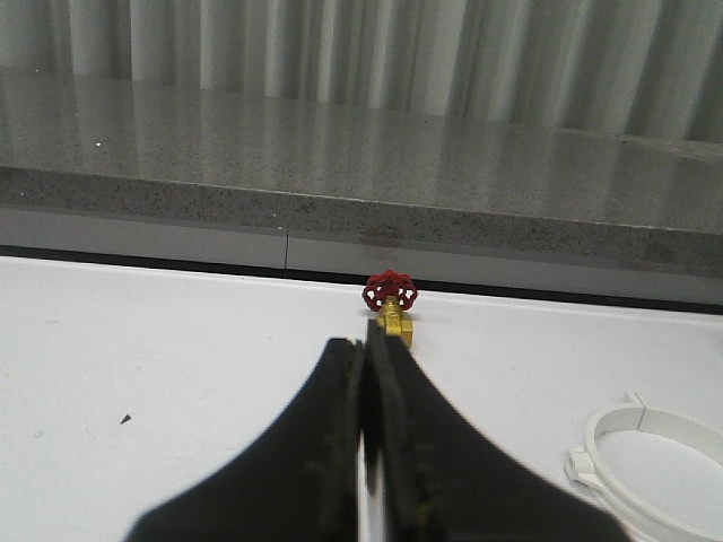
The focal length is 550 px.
Looking at point (665, 315) and point (93, 460), what sits nearer the lens is point (93, 460).
Between point (330, 507) and point (673, 343), the lens is nearest to point (330, 507).
Point (263, 350) appears at a camera distance of 18.3 inches.
The scene depth at point (512, 435) is 15.8 inches.
A string stretched from point (93, 460) to point (330, 507) would measure 13.3 inches.
The camera is separated from point (328, 250) by 23.1 inches.
